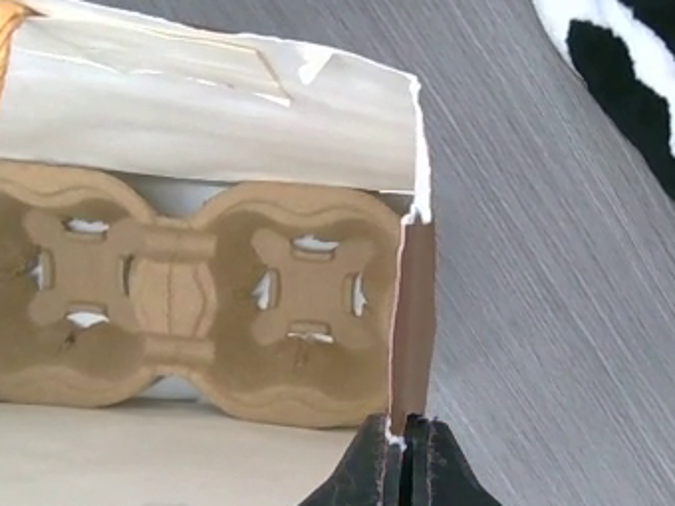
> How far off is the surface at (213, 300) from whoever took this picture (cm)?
The surface at (213, 300) has a depth from the camera of 34.9 centimetres.
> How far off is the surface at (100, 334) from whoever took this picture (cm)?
The surface at (100, 334) has a depth from the camera of 35.4 centimetres.
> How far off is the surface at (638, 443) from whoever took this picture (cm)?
The surface at (638, 443) has a depth from the camera of 42.8 centimetres.
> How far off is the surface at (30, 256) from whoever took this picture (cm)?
The surface at (30, 256) has a depth from the camera of 35.4 centimetres.
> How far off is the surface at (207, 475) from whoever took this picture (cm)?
The surface at (207, 475) has a depth from the camera of 31.8 centimetres.
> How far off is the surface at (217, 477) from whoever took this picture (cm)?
The surface at (217, 477) has a depth from the camera of 31.7 centimetres.
